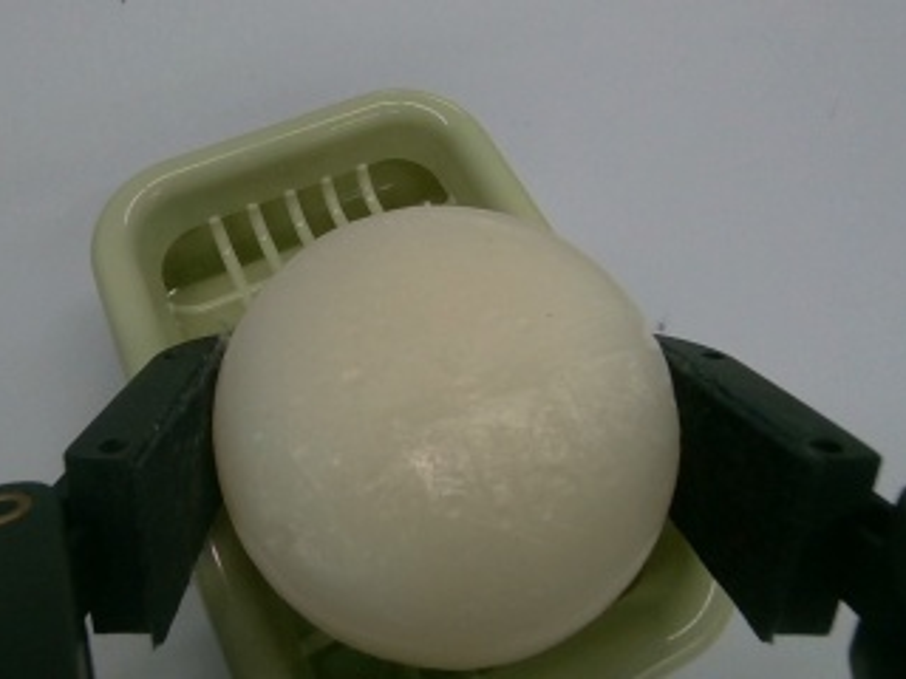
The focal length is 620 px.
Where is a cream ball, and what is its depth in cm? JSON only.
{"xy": [445, 408], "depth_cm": 7.2}
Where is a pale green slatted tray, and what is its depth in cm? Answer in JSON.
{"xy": [210, 219], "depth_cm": 13.2}
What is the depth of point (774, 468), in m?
0.070
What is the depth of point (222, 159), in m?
0.126
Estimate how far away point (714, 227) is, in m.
0.162
